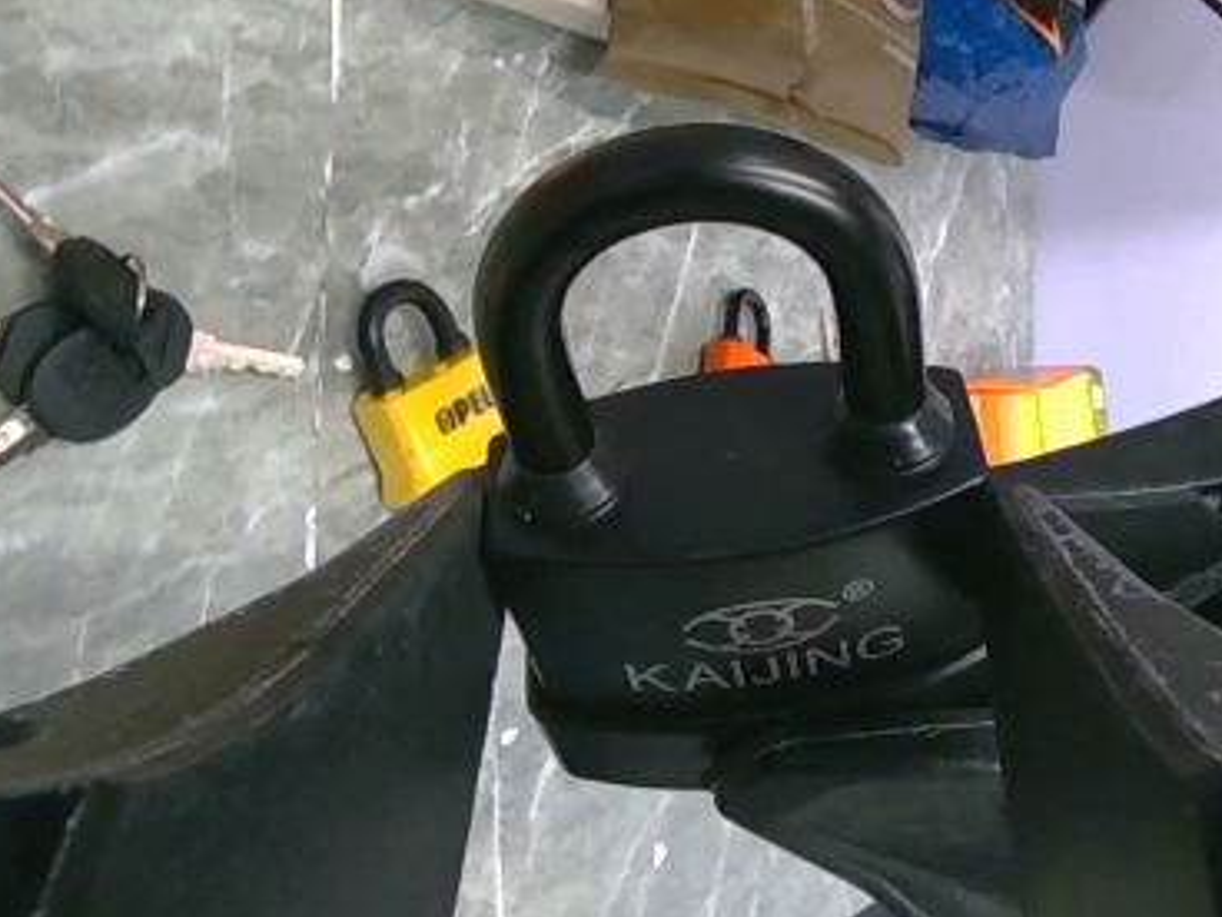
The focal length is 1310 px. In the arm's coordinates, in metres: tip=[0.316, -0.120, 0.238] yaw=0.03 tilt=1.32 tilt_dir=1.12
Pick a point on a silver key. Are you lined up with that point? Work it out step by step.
Silver key: pixel (21, 433)
Where the gripper would land if lowered vertically: (751, 505)
Error right in the picture ≈ 0.042 m (measured in the arm's xy plane; from this camera angle, the point appears left of the landing spot)
Error up in the picture ≈ 0.019 m
Picture right, in the arm's axes = (cos(yaw), sin(yaw)) = (cos(0.03), sin(0.03)) = (1.000, 0.030)
Picture up, in the arm's axes = (-sin(yaw), cos(yaw)) = (-0.030, 1.000)
Move = error right × picture right + error up × picture up = 0.042 × (1.000, 0.030) + 0.019 × (-0.030, 1.000) = (0.041, 0.020) m
New position = tip + move = (0.316, -0.120) + (0.041, 0.020) = (0.357, -0.100) m
Length of the move = √(0.041² + 0.020²) = 0.046 m
Lined up (within 0.02 m)? 0.046 ≥ 0.02, so no
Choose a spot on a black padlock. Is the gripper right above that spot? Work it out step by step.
Black padlock: pixel (728, 556)
Where the gripper would land if lowered vertically: (751, 505)
Error right in the picture ≈ -0.019 m
Error up in the picture ≈ -0.005 m
Picture right, in the arm's axes = (cos(yaw), sin(yaw)) = (cos(0.03), sin(0.03)) = (1.000, 0.030)
Picture up, in the arm's axes = (-sin(yaw), cos(yaw)) = (-0.030, 1.000)
Move = error right × picture right + error up × picture up = -0.019 × (1.000, 0.030) + (-0.005) × (-0.030, 1.000) = (-0.019, -0.006) m
New position = tip + move = (0.316, -0.120) + (-0.019, -0.006) = (0.297, -0.126) m
Length of the move = √((-0.019)² + (-0.006)²) = 0.01992 m
Lined up (within 0.02 m)? 0.01992 < 0.02, so yes
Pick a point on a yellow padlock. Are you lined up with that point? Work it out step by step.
Yellow padlock: pixel (426, 423)
Where the gripper would land if lowered vertically: (751, 505)
Error right in the picture ≈ 0.144 m (measured in the arm's xy plane; from this camera angle, the point appears left of the landing spot)
Error up in the picture ≈ 0.030 m
Picture right, in the arm's axes = (cos(yaw), sin(yaw)) = (cos(0.03), sin(0.03)) = (1.000, 0.030)
Picture up, in the arm's axes = (-sin(yaw), cos(yaw)) = (-0.030, 1.000)
Move = error right × picture right + error up × picture up = 0.144 × (1.000, 0.030) + 0.030 × (-0.030, 1.000) = (0.143, 0.034) m
New position = tip + move = (0.316, -0.120) + (0.143, 0.034) = (0.459, -0.086) m
Length of the move = √(0.143² + 0.034²) = 0.147 m
Lined up (within 0.02 m)? 0.147 ≥ 0.02, so no
